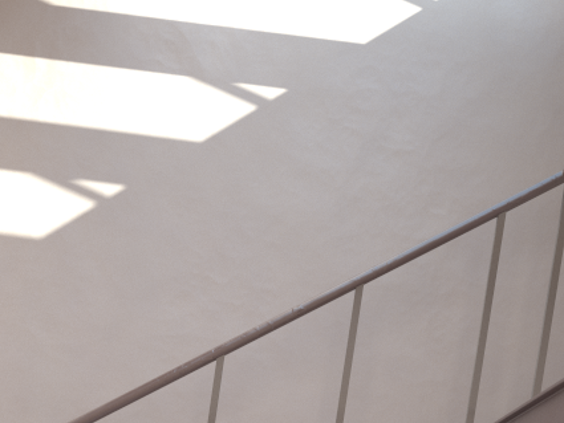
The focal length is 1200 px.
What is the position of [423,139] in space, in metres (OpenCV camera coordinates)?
(0.68, -0.31, 6.37)

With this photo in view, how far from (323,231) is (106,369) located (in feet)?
4.09

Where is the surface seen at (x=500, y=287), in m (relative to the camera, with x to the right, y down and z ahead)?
(1.06, 0.36, 6.17)

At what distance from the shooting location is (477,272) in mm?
6191

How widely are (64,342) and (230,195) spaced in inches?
42.5

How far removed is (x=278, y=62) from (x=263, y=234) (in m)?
0.82

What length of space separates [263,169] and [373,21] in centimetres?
87

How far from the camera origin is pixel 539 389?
199 inches

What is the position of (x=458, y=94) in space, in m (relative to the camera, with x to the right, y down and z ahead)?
(0.84, -0.51, 6.43)

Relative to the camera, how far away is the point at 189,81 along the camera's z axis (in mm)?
6421

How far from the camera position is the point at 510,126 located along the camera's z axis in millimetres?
6397

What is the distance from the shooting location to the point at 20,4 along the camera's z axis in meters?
6.51

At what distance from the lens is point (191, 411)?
5.96 meters

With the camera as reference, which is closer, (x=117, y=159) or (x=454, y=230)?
(x=454, y=230)

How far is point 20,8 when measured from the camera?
6.50 meters

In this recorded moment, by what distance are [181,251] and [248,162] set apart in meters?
0.54

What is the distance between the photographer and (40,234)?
6192 mm

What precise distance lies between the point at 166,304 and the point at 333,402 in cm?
95

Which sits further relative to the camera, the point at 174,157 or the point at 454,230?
the point at 174,157

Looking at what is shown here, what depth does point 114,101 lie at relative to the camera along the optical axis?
20.9 feet
